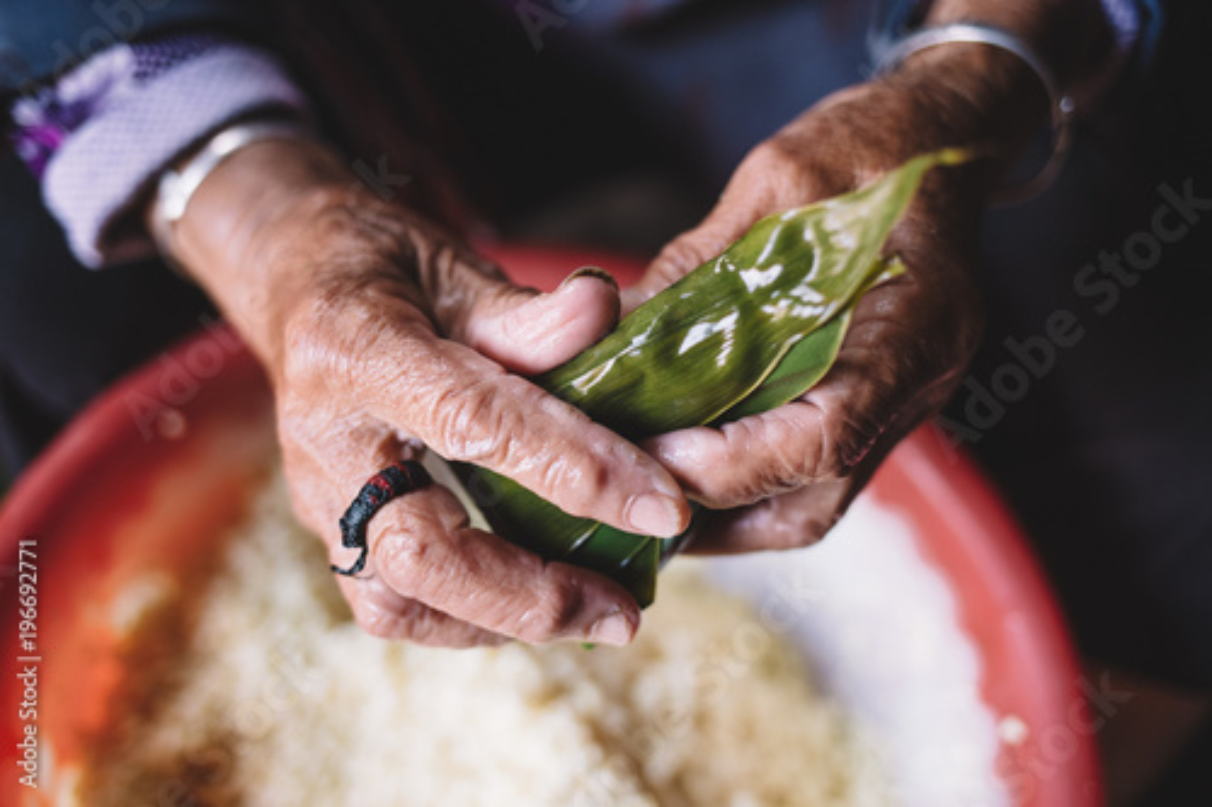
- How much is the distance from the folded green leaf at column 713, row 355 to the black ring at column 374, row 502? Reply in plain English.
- ~10 centimetres
